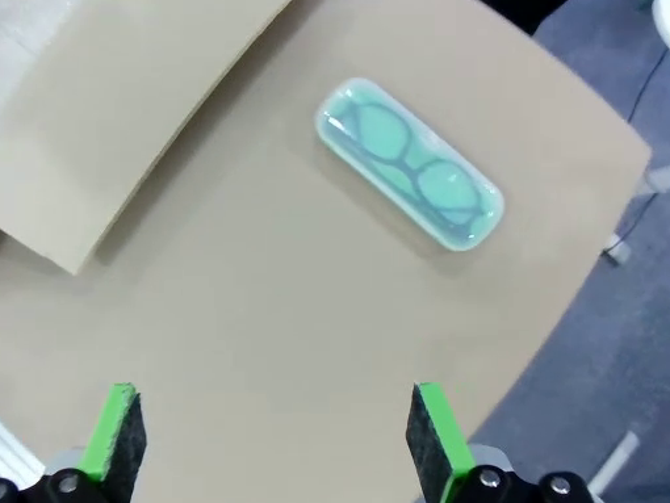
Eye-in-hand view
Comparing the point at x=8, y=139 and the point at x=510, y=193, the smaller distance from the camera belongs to the point at x=8, y=139.
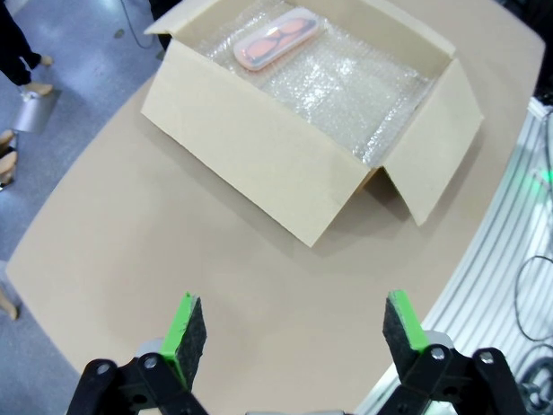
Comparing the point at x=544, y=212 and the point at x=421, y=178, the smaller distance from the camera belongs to the point at x=421, y=178.
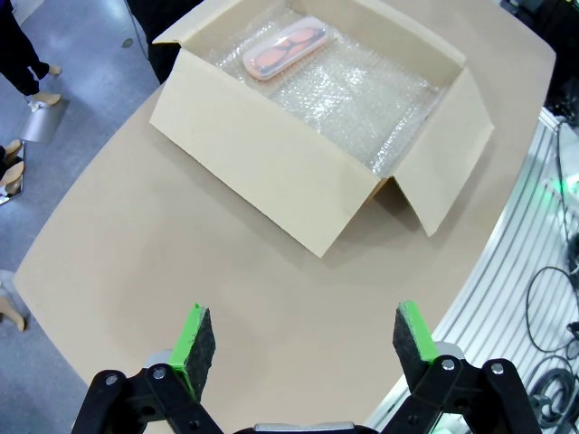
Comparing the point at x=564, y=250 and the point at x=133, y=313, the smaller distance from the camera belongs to the point at x=133, y=313.
